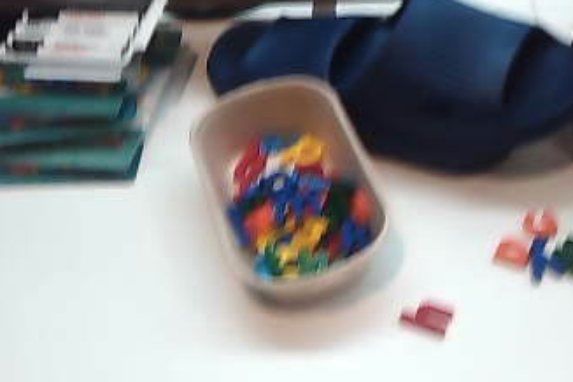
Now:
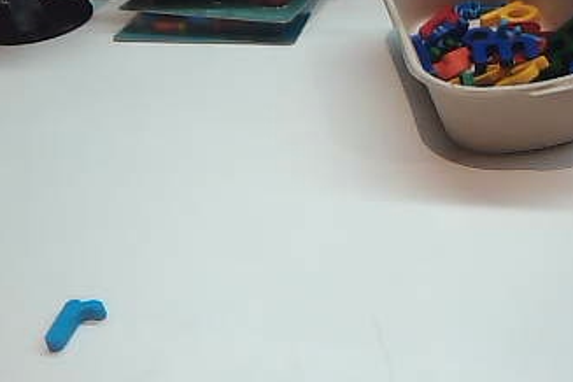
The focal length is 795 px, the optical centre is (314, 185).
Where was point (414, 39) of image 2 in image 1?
[229, 207]
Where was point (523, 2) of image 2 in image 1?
[311, 138]
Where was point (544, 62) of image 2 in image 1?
[325, 220]
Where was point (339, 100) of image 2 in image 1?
[178, 250]
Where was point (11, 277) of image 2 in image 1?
out of view
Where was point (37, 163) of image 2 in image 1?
out of view
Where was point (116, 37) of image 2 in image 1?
out of view
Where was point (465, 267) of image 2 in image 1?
out of view
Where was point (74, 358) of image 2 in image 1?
out of view
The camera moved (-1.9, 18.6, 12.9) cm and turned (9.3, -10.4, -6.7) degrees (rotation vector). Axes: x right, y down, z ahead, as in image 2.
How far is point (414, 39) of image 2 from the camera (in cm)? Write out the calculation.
Match in image 1: (229, 207)
Lens distortion: small
Corrected for the turn = (229, 207) rotated by (-9.3, 10.4, 6.7) degrees = (364, 336)
Shift in y = 336 − 39 = 297 px
Pixels from centre = 336 − 185 = 151 px
Depth = (focal length × move down − pixels from centre × move ahead) ÷ shift = (795 × 18.6 − 151 × 12.9) ÷ 297 = (14787 − 1947.9) ÷ 297 = 12839.1 ÷ 297 = 43.2 cm
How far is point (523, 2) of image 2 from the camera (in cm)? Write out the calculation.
Match in image 1: (311, 138)
Lens distortion: small
Corrected for the turn = (311, 138) rotated by (-9.3, 10.4, 6.7) degrees = (455, 276)
Shift in y = 276 − 2 = 274 px
Pixels from centre = 276 − 185 = 91 px
Depth = (focal length × move down − pixels from centre × move ahead) ÷ shift = (795 × 18.6 − 91 × 12.9) ÷ 274 = (14787 − 1173.9) ÷ 274 = 13613.1 ÷ 274 = 49.7 cm
